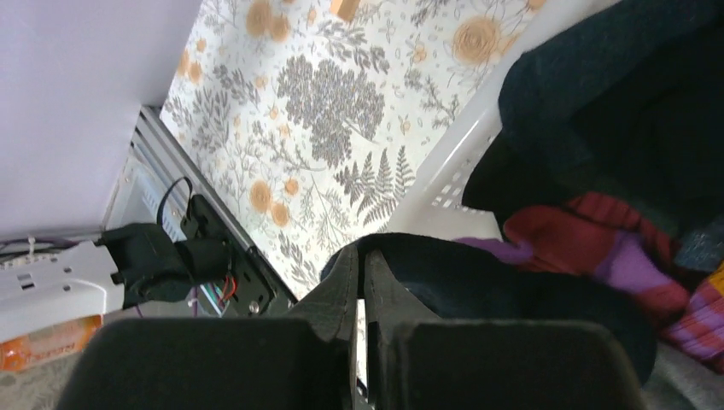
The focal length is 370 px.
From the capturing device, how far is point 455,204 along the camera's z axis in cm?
26.0

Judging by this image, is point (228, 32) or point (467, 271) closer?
point (467, 271)

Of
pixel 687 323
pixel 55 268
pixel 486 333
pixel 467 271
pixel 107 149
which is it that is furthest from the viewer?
pixel 107 149

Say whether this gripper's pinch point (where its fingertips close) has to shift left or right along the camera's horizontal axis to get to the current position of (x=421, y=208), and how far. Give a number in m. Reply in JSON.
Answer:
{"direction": "right", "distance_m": 0.037}

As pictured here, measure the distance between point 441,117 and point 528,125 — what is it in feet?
0.426

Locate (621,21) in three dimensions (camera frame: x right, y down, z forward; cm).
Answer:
(12.1, -8.9, 17.3)

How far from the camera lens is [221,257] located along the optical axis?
0.479 meters

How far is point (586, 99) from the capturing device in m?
0.199

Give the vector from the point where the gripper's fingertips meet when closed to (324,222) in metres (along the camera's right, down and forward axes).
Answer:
(-0.046, -0.003, 0.267)

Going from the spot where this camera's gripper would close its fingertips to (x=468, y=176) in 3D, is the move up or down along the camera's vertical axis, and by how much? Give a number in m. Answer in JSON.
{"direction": "up", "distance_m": 0.040}

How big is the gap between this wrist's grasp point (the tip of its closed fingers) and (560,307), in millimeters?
126

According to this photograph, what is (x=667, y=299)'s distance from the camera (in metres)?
0.199

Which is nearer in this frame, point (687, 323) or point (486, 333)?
point (486, 333)

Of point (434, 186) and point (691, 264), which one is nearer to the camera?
point (691, 264)

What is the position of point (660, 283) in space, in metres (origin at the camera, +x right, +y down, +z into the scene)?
(0.159, 0.040, 0.197)

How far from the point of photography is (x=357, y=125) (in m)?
0.384

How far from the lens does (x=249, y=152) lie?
0.476 m

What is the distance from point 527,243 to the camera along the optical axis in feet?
0.817

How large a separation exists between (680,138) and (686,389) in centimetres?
12.5

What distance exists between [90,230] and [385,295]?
82.4 centimetres

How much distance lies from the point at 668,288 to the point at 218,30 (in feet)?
1.799

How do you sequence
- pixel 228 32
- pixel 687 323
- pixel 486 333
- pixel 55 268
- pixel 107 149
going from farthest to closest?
pixel 107 149, pixel 228 32, pixel 55 268, pixel 687 323, pixel 486 333

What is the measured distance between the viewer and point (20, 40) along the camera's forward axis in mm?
452

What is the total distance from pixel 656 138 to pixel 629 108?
0.067ft

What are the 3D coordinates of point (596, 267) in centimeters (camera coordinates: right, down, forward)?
(14.3, 3.6, 22.7)

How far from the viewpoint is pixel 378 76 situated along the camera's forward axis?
0.367 metres

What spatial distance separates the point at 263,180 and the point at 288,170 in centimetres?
4.5
